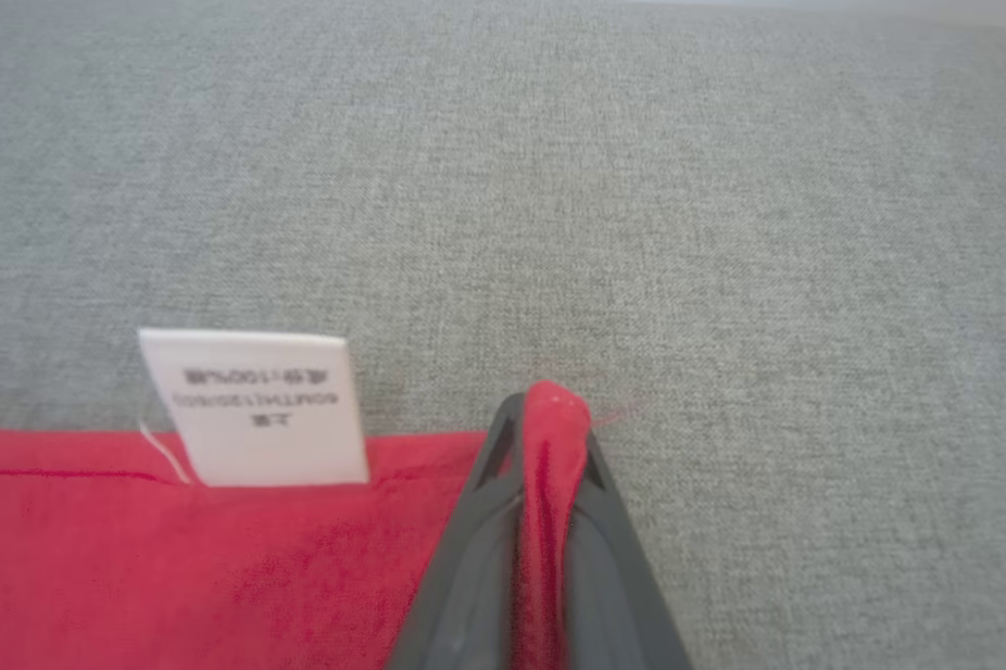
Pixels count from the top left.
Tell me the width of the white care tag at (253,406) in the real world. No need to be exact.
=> 1 inch
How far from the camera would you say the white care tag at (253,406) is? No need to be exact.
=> 3 inches
